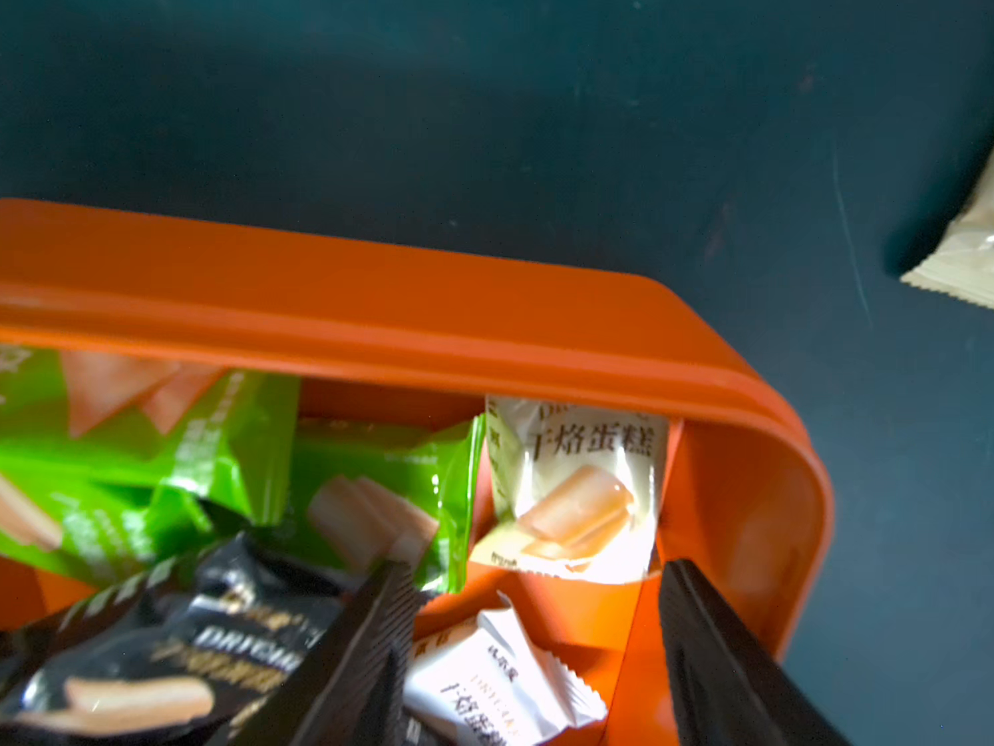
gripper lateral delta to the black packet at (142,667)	left 0.082 m
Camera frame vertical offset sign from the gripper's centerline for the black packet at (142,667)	down
